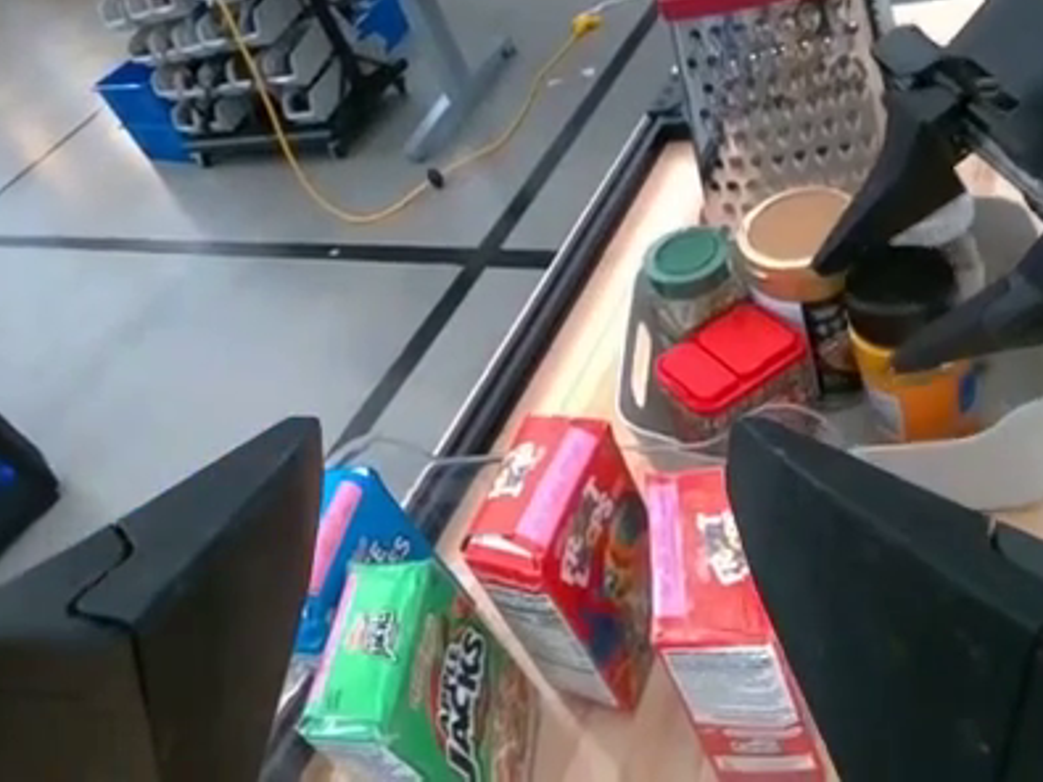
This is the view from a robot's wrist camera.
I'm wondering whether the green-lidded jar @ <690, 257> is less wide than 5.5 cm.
yes
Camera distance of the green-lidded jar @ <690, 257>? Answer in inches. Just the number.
17
